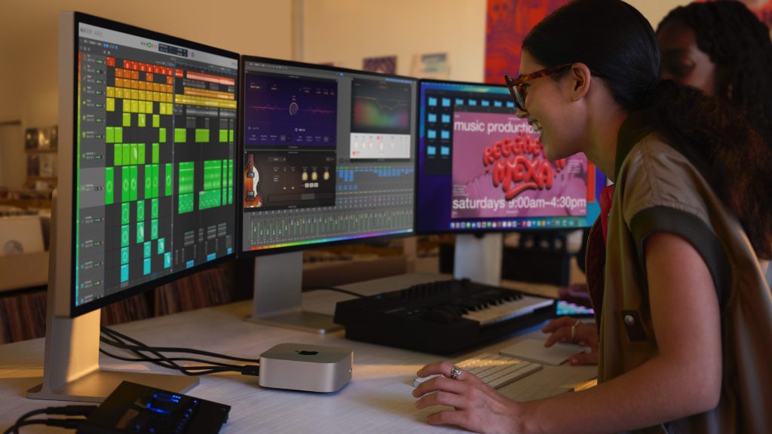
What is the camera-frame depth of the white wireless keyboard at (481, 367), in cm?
133.9
